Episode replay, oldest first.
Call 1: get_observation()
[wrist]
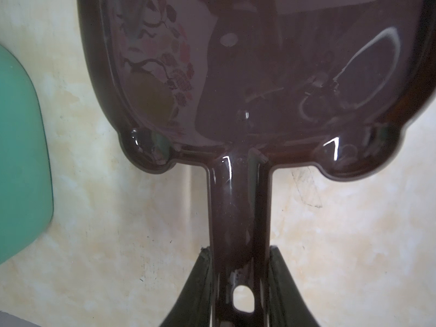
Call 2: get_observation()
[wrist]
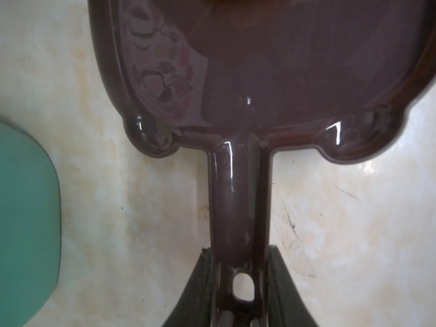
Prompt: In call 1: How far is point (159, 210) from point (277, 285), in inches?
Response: about 5 in

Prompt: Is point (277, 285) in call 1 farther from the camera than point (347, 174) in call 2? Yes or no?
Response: no

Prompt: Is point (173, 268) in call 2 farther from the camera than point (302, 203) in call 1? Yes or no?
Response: yes

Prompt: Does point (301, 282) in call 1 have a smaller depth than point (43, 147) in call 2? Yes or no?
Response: yes

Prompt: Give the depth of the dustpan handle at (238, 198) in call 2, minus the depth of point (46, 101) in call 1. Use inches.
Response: -3 in

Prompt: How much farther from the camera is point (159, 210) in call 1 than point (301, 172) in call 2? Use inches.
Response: 2 in

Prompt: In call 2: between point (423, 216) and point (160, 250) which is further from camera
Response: point (160, 250)

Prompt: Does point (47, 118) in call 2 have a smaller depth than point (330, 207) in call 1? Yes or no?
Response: no

